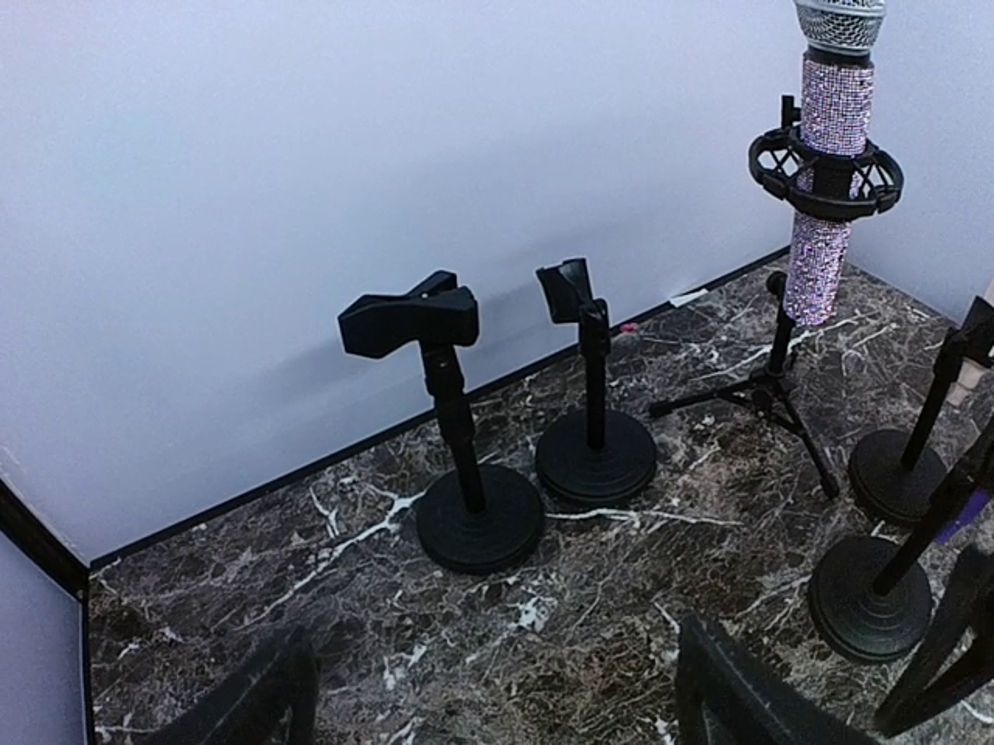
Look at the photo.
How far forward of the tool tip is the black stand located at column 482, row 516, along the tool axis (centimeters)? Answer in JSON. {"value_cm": 28.6}
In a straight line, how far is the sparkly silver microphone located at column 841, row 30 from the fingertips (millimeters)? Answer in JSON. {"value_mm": 294}
